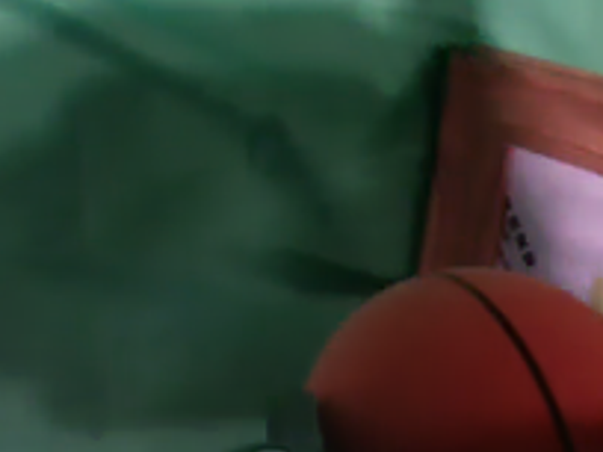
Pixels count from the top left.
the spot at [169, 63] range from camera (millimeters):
449
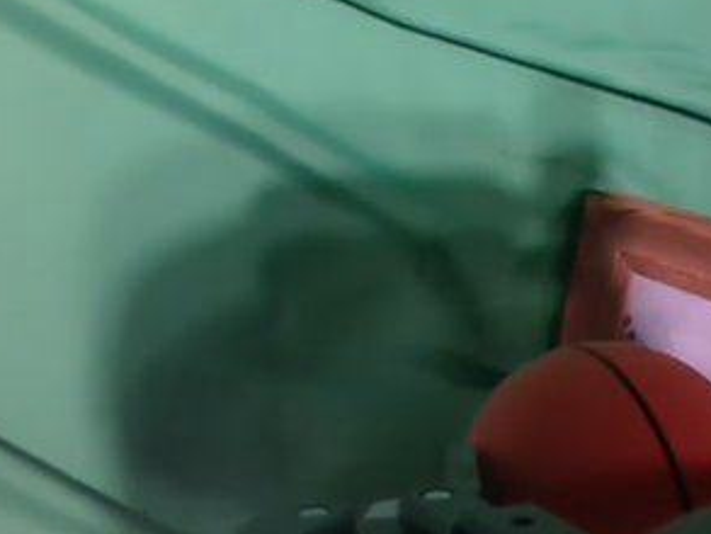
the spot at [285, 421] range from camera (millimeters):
473
